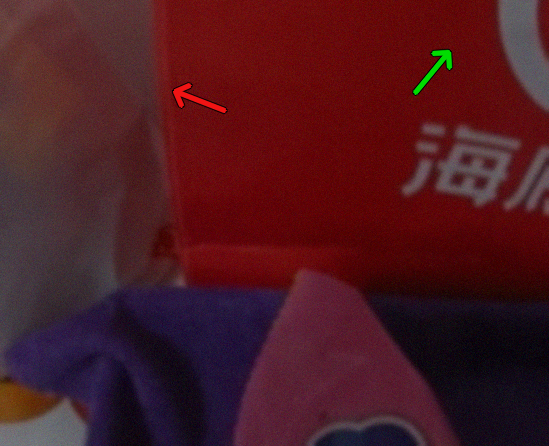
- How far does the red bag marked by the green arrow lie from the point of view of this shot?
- The depth is 10.3 cm.
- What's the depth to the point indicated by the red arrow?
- Around 11.2 cm.
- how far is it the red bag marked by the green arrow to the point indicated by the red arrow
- Roughly 6.2 cm.
